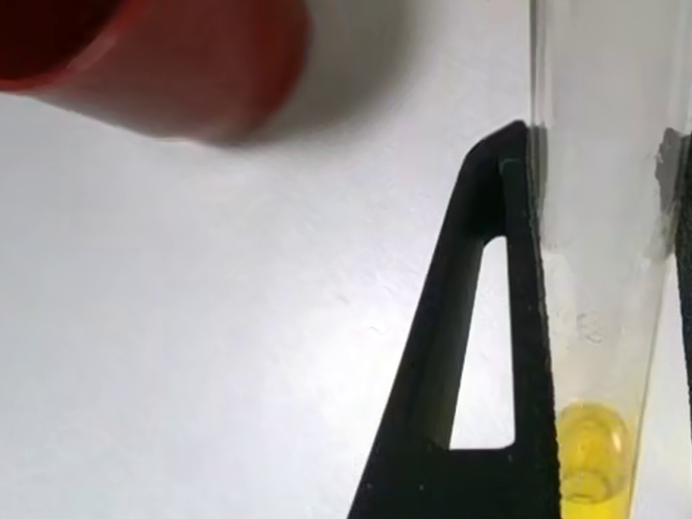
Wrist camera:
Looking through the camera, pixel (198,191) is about 353 mm away.
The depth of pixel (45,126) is 392 mm.
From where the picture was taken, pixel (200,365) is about 343 mm away.
